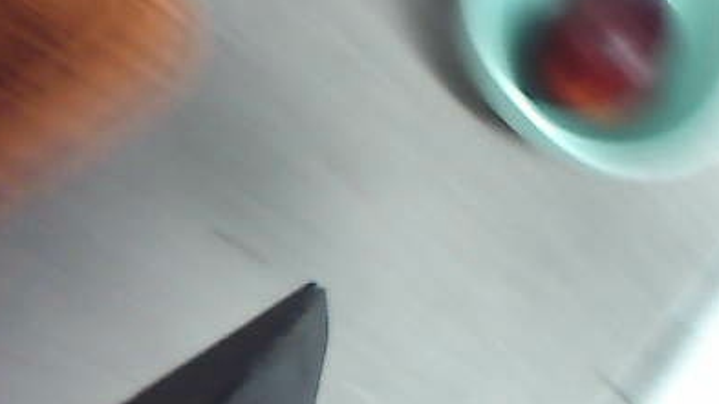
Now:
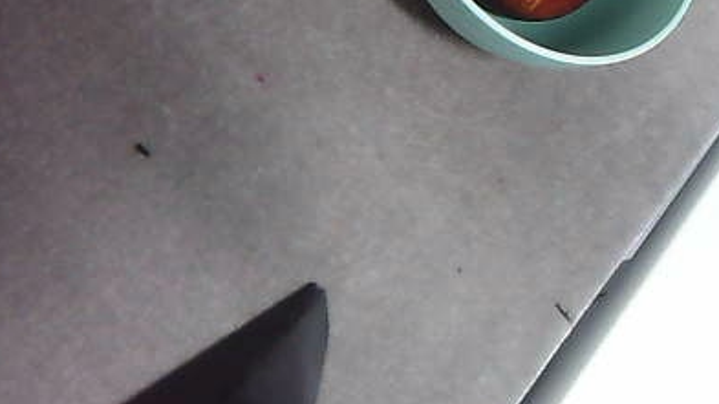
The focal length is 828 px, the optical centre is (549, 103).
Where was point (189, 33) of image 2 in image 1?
[288, 142]
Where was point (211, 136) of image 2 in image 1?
[306, 230]
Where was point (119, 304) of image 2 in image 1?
hidden
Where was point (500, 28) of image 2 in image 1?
[551, 134]
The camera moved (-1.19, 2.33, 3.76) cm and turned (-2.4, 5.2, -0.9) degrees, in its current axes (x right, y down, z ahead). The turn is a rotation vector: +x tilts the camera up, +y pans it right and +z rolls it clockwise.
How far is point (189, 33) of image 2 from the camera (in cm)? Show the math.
Match in image 1: (288, 142)
Lens distortion: small
With the camera's turn undone = (288, 142) rotated by (2.4, -5.2, 0.9) degrees = (203, 103)
Disparity in y = 103 - 33 = 70 px
Pixels from centre = 103 - 103 = 0 px
Depth = (focal length × move down - pixels from centre × move ahead) / disparity = (828 × 2.33 - 0 × 3.76) / 70 = (1929.24 - 0) / 70 = 1929.24 / 70 = 27.6 cm
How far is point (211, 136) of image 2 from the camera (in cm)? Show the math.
Match in image 1: (306, 230)
Lens distortion: small
With the camera's turn undone = (306, 230) rotated by (2.4, -5.2, 0.9) degrees = (222, 194)
Disparity in y = 194 - 136 = 58 px
Pixels from centre = 194 - 103 = 91 px
Depth = (focal length × move down - pixels from centre × move ahead) / disparity = (828 × 2.33 - 91 × 3.76) / 58 = (1929.24 - 342.16) / 58 = 1587.08 / 58 = 27.4 cm
